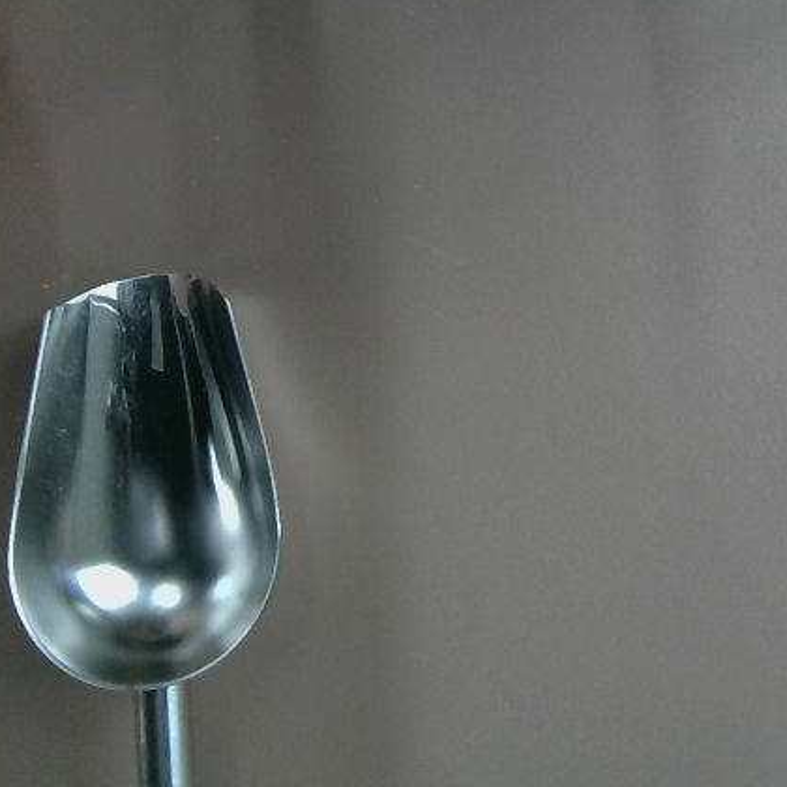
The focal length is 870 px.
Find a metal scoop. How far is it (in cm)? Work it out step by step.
Position in the image: (145, 525)
Edge pixels: (125, 689), (178, 276)
Size in the image = √((178 − 125)² + (689 − 276)²) = 416 px
Actual size ≈ 14.6 cm
Distance = focal length × actual size ÷ size in the image = 870 × 14.6 ÷ 416 = 30.5 cm
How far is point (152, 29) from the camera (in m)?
0.33
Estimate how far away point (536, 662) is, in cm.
33.9
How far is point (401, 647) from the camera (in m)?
0.34
